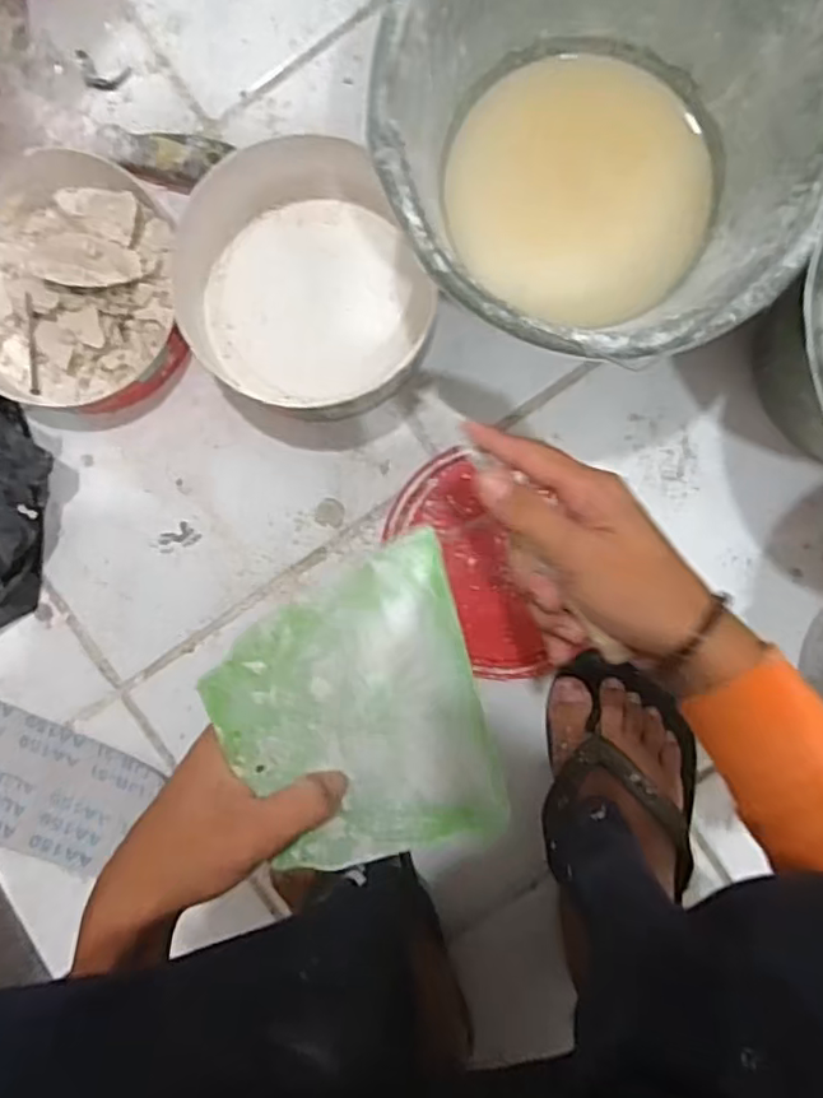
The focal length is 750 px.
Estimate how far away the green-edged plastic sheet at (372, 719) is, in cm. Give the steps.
Edges: (402, 535), (481, 836)
Actual size ≈ 15.4 cm
Size in pixels = √((481 − 402)² + (836 − 535)²) = 311 px
Depth = focal length × actual size / size in pixels = 750 × 15.4 / 311 = 37.1 cm
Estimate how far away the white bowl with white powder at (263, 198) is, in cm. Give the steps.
Edges: (302, 134), (304, 417)
Actual size ≈ 19.9 cm
Size in pixels = √((304 − 302)² + (417 − 134)²) = 283 px
Depth = focal length × actual size / size in pixels = 750 × 19.9 / 283 = 52.7 cm
